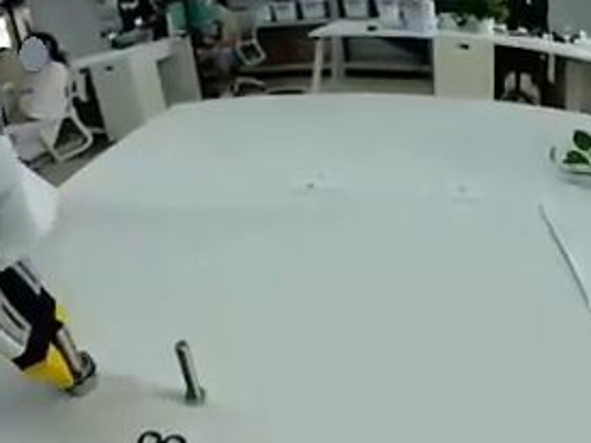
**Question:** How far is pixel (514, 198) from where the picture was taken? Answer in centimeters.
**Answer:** 61.3 centimeters

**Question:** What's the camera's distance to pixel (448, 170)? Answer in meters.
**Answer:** 0.702 meters

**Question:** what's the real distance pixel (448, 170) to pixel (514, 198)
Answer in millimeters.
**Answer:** 125 millimeters

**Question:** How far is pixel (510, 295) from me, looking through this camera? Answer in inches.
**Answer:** 16.8 inches

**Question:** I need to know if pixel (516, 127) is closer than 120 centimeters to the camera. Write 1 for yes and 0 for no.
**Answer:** 1

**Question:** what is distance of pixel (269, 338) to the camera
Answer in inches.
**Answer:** 15.5 inches

